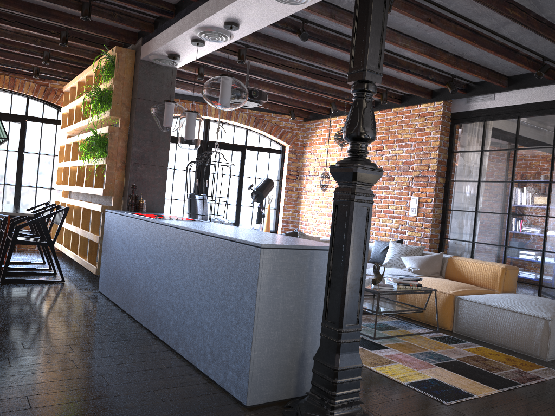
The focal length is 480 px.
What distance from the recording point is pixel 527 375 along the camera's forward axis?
3388mm

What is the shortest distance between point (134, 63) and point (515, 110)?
4304 mm

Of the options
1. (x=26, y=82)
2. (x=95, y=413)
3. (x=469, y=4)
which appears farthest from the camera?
(x=26, y=82)

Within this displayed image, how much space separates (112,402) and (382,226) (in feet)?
16.8

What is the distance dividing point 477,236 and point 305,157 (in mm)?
3485

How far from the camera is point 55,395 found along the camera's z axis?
2.38 metres

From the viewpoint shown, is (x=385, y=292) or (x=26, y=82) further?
(x=26, y=82)

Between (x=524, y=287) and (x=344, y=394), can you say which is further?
(x=524, y=287)

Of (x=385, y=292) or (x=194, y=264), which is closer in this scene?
(x=194, y=264)

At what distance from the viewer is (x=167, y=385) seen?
104 inches

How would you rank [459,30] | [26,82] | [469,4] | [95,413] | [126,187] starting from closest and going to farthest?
1. [95,413]
2. [469,4]
3. [459,30]
4. [126,187]
5. [26,82]

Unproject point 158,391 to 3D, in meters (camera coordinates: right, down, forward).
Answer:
(-0.63, 0.96, 2.55)

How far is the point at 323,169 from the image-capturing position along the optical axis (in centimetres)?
805

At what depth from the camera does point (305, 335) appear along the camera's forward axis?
261 centimetres

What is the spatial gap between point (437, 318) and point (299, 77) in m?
3.49

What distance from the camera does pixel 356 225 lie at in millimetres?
2340

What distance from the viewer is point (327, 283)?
2.41 m

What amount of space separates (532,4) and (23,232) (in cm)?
577

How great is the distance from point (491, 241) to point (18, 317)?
4.98 meters

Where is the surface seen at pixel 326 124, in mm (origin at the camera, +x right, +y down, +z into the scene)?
(815, -1460, 8079)

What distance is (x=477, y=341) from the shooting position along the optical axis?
14.0ft

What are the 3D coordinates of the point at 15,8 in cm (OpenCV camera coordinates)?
(-243, -188, 446)

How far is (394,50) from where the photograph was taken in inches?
193
